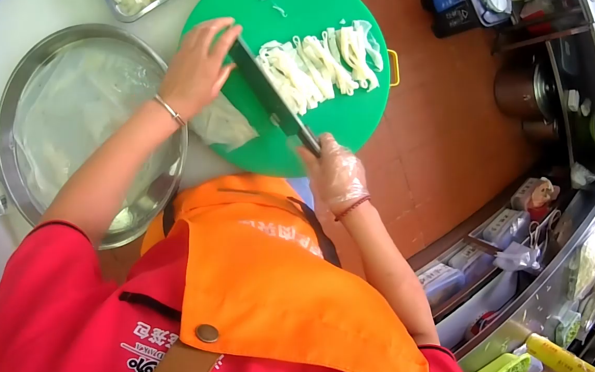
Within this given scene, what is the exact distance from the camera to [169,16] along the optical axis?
52.3cm

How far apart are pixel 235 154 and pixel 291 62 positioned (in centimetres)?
19.6

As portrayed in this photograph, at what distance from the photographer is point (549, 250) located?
1.266 m

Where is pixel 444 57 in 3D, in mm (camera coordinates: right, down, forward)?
(802, -666, 1486)

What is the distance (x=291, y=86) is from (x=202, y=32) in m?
0.203

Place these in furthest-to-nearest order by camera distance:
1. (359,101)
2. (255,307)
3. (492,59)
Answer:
(492,59), (359,101), (255,307)

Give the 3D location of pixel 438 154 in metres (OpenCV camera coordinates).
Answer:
(0.758, -0.152, 1.600)

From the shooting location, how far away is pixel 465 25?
4.187 feet

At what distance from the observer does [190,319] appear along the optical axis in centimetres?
18.1

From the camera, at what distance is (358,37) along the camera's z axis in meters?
0.577

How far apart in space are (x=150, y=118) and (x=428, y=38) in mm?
1526

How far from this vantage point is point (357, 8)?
56.8cm

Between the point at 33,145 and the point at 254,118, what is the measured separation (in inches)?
18.63

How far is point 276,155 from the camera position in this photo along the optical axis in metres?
0.573

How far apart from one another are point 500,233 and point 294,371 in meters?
1.697

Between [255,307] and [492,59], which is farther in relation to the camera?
[492,59]

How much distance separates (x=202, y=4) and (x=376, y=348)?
58.8 cm

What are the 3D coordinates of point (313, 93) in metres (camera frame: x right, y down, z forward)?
(0.030, -0.168, 0.565)

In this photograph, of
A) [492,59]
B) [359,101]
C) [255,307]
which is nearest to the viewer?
[255,307]

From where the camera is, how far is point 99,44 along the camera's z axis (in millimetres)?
494

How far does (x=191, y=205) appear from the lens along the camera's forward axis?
45.3cm
